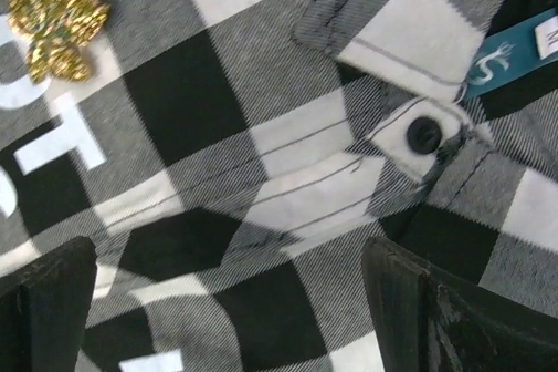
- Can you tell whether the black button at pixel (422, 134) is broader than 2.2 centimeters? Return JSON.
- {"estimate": false}
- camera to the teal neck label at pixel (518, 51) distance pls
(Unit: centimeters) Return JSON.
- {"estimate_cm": 15}
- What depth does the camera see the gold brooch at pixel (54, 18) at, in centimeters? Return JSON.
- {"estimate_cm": 17}
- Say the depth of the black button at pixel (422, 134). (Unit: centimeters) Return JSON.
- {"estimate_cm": 16}
